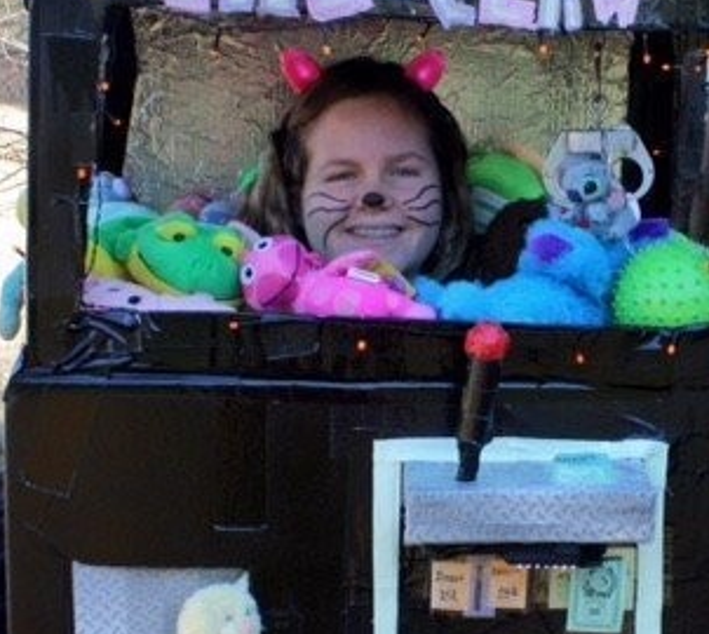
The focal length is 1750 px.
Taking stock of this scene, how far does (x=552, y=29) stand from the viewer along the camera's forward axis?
5.57 feet

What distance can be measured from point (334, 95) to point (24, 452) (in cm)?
64

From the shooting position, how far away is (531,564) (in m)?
1.58

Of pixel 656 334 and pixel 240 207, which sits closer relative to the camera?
pixel 656 334

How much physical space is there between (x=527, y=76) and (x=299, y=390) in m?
0.96

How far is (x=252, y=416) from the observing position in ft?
5.26

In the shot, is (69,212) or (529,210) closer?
(69,212)

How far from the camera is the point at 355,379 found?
1.60 m

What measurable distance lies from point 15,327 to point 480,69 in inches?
32.7

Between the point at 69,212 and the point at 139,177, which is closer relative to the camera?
the point at 69,212

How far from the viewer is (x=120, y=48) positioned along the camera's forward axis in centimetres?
226

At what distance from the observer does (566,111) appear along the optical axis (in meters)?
2.41

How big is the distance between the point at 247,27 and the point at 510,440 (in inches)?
37.2

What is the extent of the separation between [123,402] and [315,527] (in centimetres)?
21

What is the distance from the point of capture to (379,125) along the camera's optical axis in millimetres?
2023

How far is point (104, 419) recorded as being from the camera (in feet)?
5.30

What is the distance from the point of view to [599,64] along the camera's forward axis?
7.90ft

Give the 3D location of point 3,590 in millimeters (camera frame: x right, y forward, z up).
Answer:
(-374, 1884, -292)

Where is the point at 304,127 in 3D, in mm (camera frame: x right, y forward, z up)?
(-57, 2064, 218)

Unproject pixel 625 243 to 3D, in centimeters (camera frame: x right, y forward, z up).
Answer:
(30, 190, 8)

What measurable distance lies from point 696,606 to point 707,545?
59 mm
